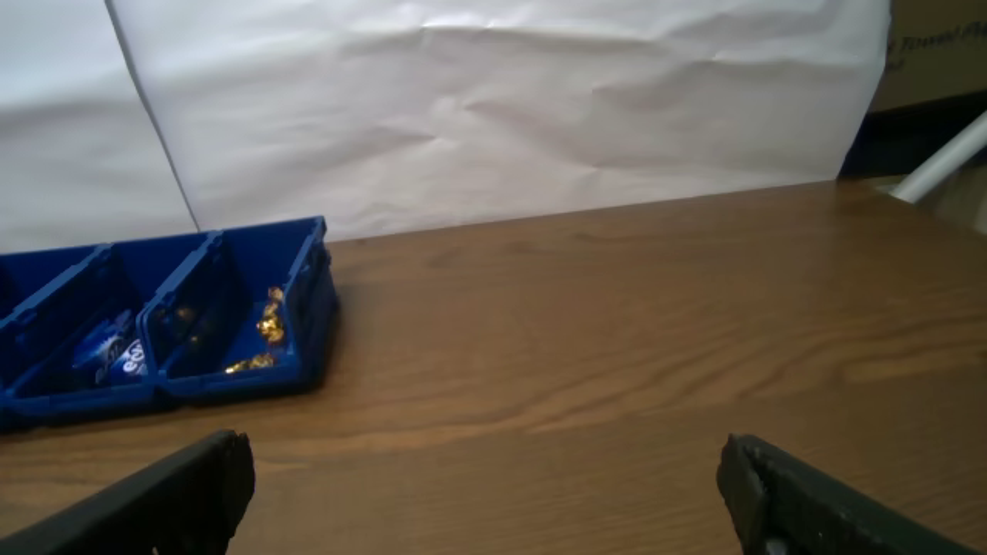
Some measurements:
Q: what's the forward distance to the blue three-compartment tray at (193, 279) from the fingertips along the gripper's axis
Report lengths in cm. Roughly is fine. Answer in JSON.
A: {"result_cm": 27}
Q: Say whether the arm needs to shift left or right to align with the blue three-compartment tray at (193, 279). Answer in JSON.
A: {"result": "left"}
